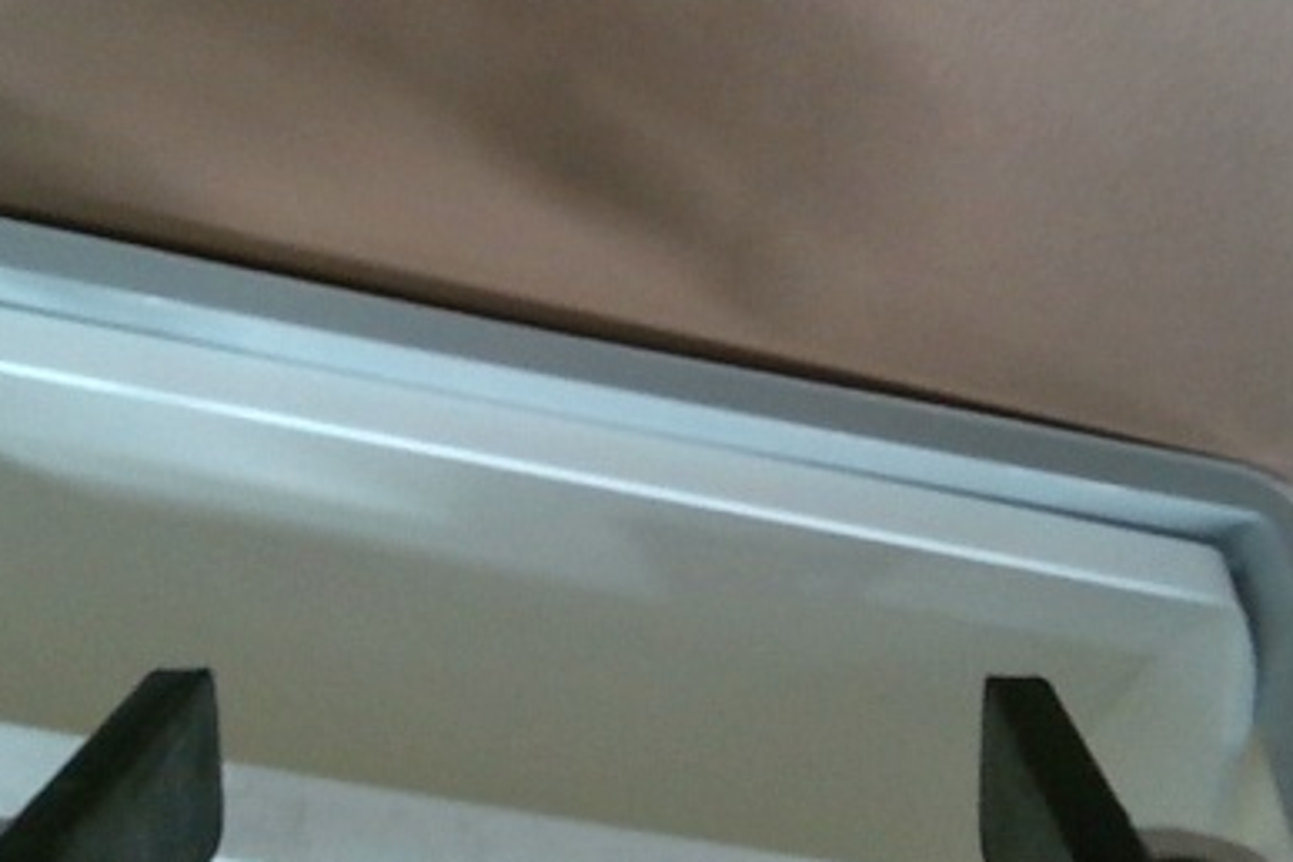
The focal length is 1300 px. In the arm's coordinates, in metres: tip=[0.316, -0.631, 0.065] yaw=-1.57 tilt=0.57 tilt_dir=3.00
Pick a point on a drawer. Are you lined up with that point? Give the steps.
Drawer: pixel (606, 446)
Going straight down, the gripper lands at: (600, 747)
Error right in the image ≈ -0.007 m
Error up in the image ≈ 0.000 m
Image right, in the arm's axes = (cos(yaw), sin(yaw)) = (cos(-1.57), sin(-1.57)) = (0.001, -1.000)
Image up, in the arm's axes = (-sin(yaw), cos(yaw)) = (1.000, 0.001)
Move = error right * image right + error up * image up = -0.007 * (0.001, -1.000) + 0.000 * (1.000, 0.001) = (0.000, 0.007) m
Goal = tip + move = (0.316, -0.631) + (0.000, 0.007) = (0.316, -0.624) m
Distance to move = sqrt(0.000^2 + 0.007^2) = 0.007 m
Lined up (within 0.02 m)? 0.007 < 0.02, so yes
